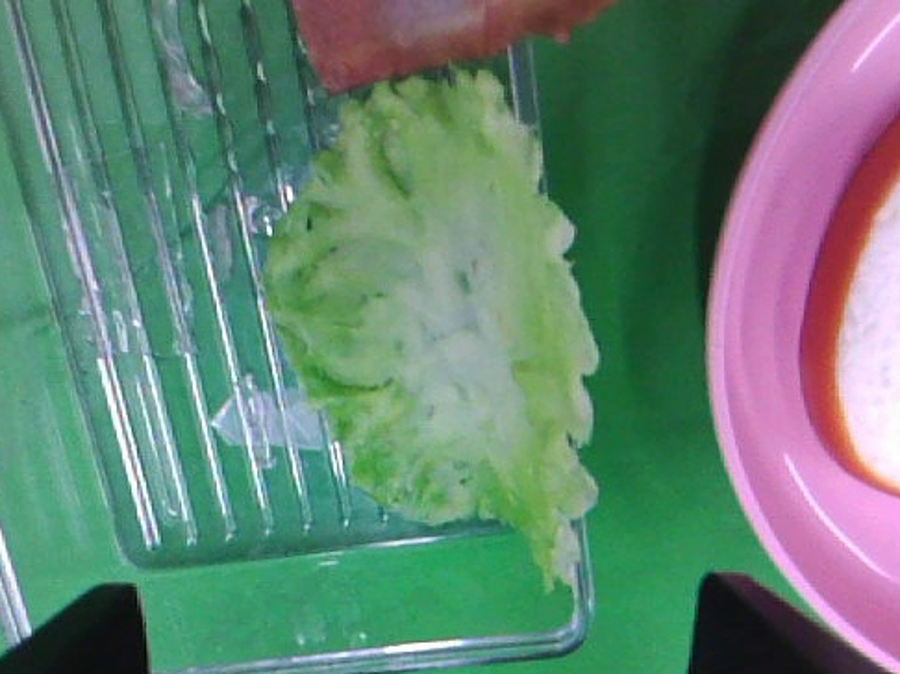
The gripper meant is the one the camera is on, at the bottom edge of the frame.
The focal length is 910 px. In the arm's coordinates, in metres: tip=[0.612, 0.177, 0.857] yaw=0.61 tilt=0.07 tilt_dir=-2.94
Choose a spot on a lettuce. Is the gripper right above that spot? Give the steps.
Lettuce: pixel (425, 295)
Spot straight below the gripper: (438, 383)
Gap right in the picture ~ -0.004 m
Gap up in the picture ~ 0.022 m
Picture right, in the arm's axes = (cos(yaw), sin(yaw)) = (cos(0.61), sin(0.61)) = (0.820, 0.573)
Picture up, in the arm's axes = (-sin(yaw), cos(yaw)) = (-0.573, 0.820)
Move = gap right * picture right + gap up * picture up = -0.004 * (0.820, 0.573) + 0.022 * (-0.573, 0.820) = (-0.016, 0.016) m
Target = tip + move = (0.612, 0.177) + (-0.016, 0.016) = (0.596, 0.193) m
Length of the move = sqrt((-0.016)**2 + 0.016**2) = 0.023 m
Lined up (within 0.02 m)? 0.023 >= 0.02, so no
